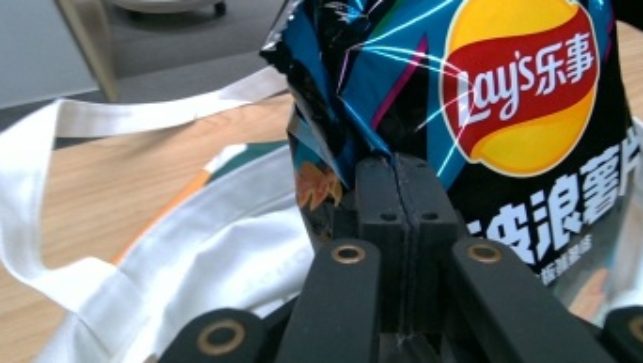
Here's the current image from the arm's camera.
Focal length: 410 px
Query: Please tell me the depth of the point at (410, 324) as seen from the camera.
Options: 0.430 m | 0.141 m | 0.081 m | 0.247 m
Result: 0.081 m
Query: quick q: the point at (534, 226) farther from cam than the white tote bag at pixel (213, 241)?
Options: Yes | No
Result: No
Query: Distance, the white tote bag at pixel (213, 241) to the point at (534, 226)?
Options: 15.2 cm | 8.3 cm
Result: 15.2 cm
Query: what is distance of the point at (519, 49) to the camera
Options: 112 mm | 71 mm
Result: 112 mm
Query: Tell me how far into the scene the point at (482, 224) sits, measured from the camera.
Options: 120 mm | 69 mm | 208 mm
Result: 120 mm
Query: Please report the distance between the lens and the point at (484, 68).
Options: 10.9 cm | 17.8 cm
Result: 10.9 cm
